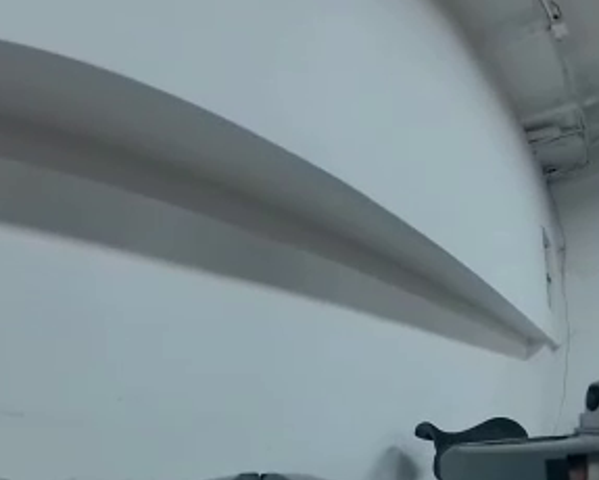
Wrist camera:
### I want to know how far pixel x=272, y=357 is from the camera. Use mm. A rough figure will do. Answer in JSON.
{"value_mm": 566}

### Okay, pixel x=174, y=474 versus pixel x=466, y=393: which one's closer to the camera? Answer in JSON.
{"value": "pixel x=174, y=474"}

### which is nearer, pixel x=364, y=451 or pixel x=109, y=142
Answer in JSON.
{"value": "pixel x=109, y=142"}

